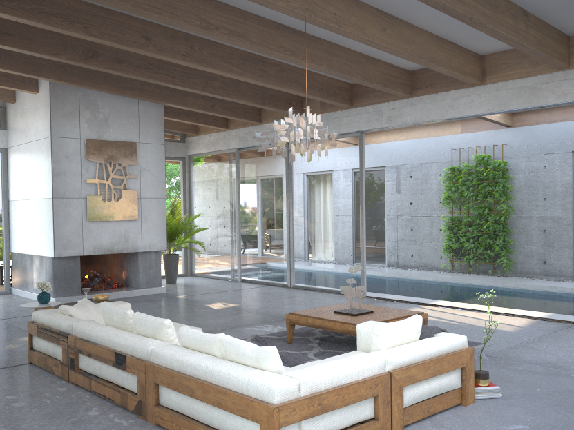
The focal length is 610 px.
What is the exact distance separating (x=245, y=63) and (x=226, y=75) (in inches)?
13.3

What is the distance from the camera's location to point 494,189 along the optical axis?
12631 mm

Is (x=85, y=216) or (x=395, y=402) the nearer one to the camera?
(x=395, y=402)

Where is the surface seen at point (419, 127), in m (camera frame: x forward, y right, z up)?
(14.37, 3.11, 2.05)

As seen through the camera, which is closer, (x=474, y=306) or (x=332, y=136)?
(x=332, y=136)

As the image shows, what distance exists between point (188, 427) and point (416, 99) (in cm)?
658

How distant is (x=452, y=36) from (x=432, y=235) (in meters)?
7.06

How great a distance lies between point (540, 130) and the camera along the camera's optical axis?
12.1 metres

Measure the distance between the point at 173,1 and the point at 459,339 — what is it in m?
4.46

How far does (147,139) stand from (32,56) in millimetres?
2460

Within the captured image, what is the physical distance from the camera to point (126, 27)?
291 inches

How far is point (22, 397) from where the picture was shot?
192 inches

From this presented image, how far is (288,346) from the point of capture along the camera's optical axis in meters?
6.52

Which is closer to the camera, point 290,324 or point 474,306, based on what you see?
point 290,324

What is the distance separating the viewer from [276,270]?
11.8 meters

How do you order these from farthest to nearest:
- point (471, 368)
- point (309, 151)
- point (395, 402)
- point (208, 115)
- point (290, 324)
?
point (208, 115) > point (290, 324) > point (309, 151) > point (471, 368) > point (395, 402)

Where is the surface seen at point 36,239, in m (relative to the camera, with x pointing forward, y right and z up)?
(10.29, -4.19, -0.41)

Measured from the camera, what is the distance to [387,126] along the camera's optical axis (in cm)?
954

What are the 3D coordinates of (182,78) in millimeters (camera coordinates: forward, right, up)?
(9263, -1567, 2055)

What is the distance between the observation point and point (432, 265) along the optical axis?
14.0 meters

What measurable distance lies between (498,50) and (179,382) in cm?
627

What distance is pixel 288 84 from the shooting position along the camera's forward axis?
9109mm

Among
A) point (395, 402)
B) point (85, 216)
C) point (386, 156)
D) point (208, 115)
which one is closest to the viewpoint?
point (395, 402)
